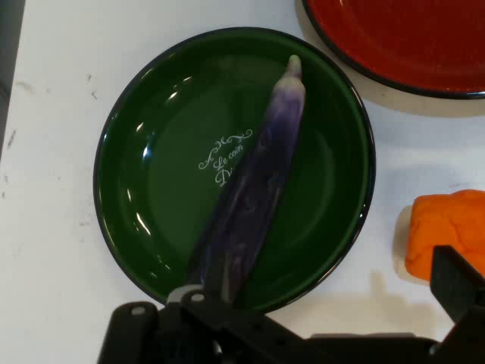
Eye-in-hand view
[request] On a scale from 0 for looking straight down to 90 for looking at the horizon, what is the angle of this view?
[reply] 21 degrees
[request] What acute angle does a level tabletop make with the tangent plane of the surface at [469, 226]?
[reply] 10 degrees
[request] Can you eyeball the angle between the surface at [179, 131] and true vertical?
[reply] 89 degrees
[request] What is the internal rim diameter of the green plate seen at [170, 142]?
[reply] 21.3 cm
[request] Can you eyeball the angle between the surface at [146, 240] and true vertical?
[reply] 56 degrees
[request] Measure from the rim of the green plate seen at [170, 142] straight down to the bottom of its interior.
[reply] 2.9 cm
